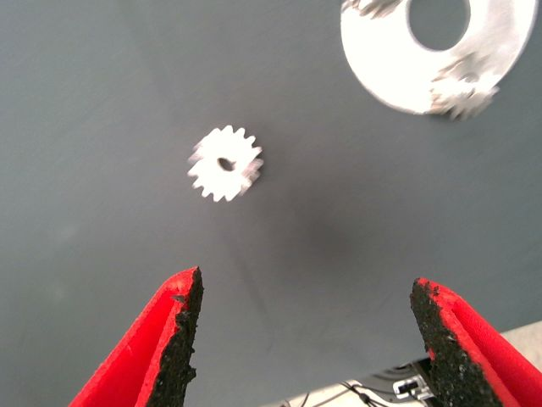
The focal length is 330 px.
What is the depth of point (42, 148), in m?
0.28
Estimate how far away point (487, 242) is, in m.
0.30
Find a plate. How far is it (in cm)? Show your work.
Location: (398, 76)
Endpoints: (346, 59), (517, 59)
Size in pixels = 517 - 346 = 171 px
Physical size ≈ 13.1 cm
Depth = focal length × physical size / size in pixels = 330 × 13.1 / 171 = 25.3 cm
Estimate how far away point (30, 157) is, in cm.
28.4
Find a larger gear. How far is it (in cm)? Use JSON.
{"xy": [225, 163], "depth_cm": 26.5}
